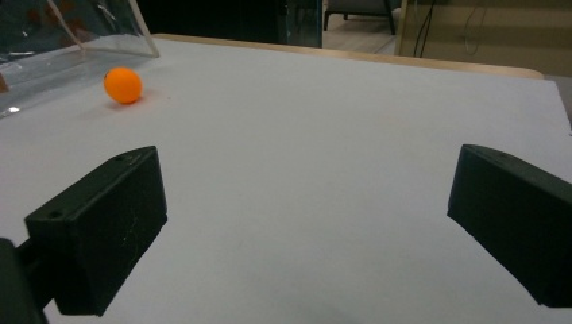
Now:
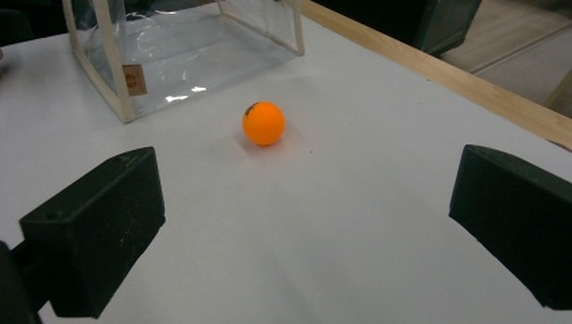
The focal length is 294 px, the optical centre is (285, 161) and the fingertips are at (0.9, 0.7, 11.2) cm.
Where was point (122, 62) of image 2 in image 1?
out of view
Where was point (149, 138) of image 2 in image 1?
[18, 124]
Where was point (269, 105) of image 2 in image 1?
[124, 71]
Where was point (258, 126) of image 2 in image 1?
[117, 84]
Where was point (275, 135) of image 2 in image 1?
[135, 92]
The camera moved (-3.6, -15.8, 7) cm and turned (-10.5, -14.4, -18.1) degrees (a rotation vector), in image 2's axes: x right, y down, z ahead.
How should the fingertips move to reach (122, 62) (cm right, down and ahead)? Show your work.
Match in image 1: out of view, so can't triangulate
Estimated depth ≈ 27.8 cm
Right of the camera ≈ -15.6 cm
Down from the camera ≈ -9.4 cm
From the fingertips = (right, down, depth) - fingertips = (-15.6, -9.4, 27.8) - (0.9, 0.7, 11.2) = (-16.5, -10.1, 16.6) cm
Between the fingers? no
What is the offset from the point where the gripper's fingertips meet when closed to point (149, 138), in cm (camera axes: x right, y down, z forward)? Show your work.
Match in image 1: (18, 124)
Lens distortion: small
Without the rotation = (18, 124) rotated by (10.5, 14.4, 18.1) degrees = (146, 16)
Disparity in y = 16 - 138 = -122 px
Pixels from centre = 16 - 161 = -145 px
Depth = (focal length * move down - pixels from centre * move ahead) / disparity = (294 * (-15.8) - (-145) * 7) / (-122) = (-4645.2 - (-1015)) / (-122) = -3630.2 / (-122) = 29.8 cm
Right of the camera = (x - centre x) * depth / focal length = (149 - 285) * 29.8 / 294 = -13.8 cm
Down from the camera = (y - centre y) * depth / focal length = (138 - 161) * 29.8 / 294 = -2.3 cm
From the fingertips = (right, down, depth) - fingertips = (-13.8, -2.3, 29.8) - (0.9, 0.7, 11.2) = (-14.7, -3.0, 18.6) cm
Between the fingers? no
